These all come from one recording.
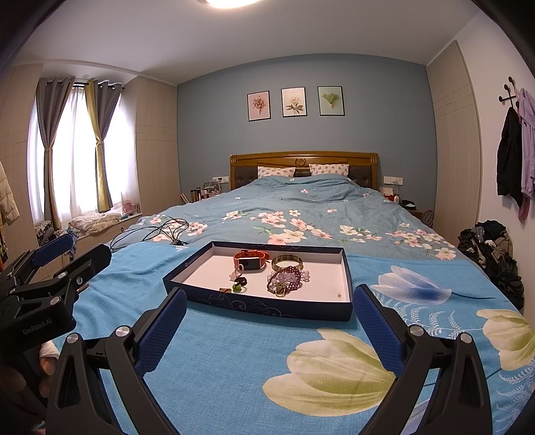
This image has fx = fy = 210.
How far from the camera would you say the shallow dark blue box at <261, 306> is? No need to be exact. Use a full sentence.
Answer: From the lens, the shallow dark blue box at <261, 306> is about 27 centimeters away.
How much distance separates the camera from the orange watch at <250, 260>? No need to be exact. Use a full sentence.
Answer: The distance from the camera to the orange watch at <250, 260> is 39 centimeters.
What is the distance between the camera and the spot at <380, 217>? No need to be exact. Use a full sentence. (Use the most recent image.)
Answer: The spot at <380, 217> sits 103 centimeters from the camera.
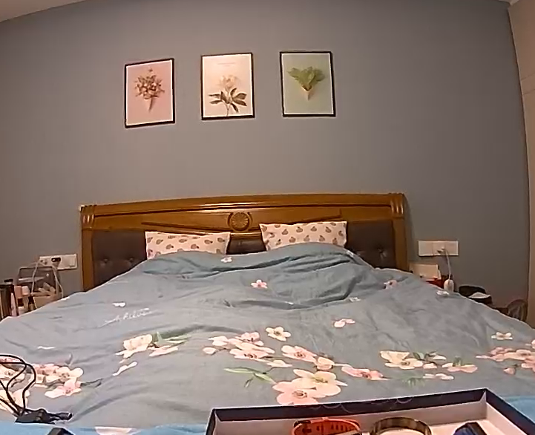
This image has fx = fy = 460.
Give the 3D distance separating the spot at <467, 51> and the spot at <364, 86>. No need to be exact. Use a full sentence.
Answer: A straight line from the spot at <467, 51> to the spot at <364, 86> would be 75 centimeters long.
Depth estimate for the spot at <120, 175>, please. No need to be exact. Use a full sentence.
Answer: The spot at <120, 175> is at a depth of 251 centimeters.
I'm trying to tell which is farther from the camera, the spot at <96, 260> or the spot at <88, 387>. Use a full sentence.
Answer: Of the spot at <96, 260> and the spot at <88, 387>, the one with the larger depth is the spot at <96, 260>.
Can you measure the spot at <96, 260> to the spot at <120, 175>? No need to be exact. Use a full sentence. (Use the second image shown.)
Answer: The spot at <120, 175> lies at a distance from the spot at <96, 260> of about 49 centimeters.
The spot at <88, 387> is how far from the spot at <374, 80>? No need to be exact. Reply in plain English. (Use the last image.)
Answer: Straight-line distance, the spot at <374, 80> to the spot at <88, 387>: 229 centimeters.
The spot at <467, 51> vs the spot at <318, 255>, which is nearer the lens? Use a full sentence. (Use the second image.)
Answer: Of the two, the spot at <467, 51> and the spot at <318, 255>, the one nearest the camera is the spot at <318, 255>.
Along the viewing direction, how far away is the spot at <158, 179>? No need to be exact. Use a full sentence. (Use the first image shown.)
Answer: The distance from the camera to the spot at <158, 179> is 249 centimeters.
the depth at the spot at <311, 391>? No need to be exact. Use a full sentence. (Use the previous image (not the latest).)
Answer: Relative to the camera, the spot at <311, 391> sits at a depth of 15 centimeters.
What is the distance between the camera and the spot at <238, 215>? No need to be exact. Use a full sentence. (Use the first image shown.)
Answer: The z-distance from the camera to the spot at <238, 215> is 98 centimeters.
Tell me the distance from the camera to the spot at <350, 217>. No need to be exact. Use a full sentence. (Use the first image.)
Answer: The spot at <350, 217> sits 108 centimeters from the camera.
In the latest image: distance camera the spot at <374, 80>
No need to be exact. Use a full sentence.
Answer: The estimated depth of the spot at <374, 80> from the camera is 253 centimeters.
